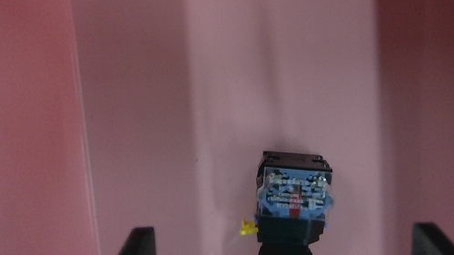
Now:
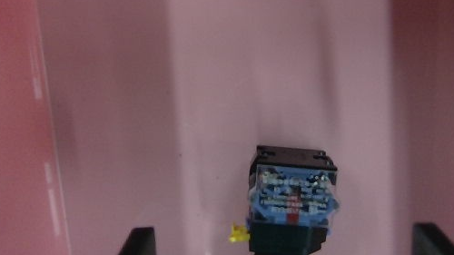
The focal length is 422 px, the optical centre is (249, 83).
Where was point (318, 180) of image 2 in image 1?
[316, 180]
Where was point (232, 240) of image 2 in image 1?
[243, 233]
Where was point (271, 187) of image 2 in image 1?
[277, 186]
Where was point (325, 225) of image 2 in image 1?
[322, 219]
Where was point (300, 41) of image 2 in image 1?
[300, 60]
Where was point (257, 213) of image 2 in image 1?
[264, 209]
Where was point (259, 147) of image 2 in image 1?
[265, 152]
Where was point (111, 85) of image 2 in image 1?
[136, 99]
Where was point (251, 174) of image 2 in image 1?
[259, 176]
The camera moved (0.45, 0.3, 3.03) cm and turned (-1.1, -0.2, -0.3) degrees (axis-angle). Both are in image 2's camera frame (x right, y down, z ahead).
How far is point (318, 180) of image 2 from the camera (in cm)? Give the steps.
Match in image 1: (316, 180)
Lens distortion: small
Without the rotation = (316, 180) rotated by (1.1, 0.2, 0.3) degrees = (317, 172)
Parallax in y = 172 - 180 = -8 px, too small to triangulate
Depth ≈ 16.9 cm
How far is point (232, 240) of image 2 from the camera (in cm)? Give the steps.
Match in image 1: (243, 233)
Lens distortion: small
Without the rotation = (243, 233) rotated by (1.1, 0.2, 0.3) degrees = (244, 224)
Parallax in y = 224 - 240 = -16 px
Pixels from centre = 224 - 83 = 141 px
Depth = (focal length · move down - pixels from centre · move ahead) / parallax = (422 · 0.3 - 141 · 3.03) / (-16) = (126.6 - 427.23) / (-16) = -300.63 / (-16) = 18.8 cm
